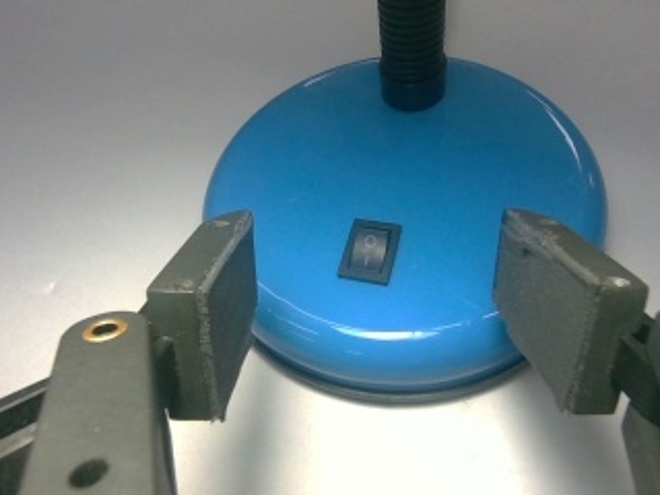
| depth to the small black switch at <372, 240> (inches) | 5.5 |
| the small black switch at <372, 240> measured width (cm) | 1.5 |
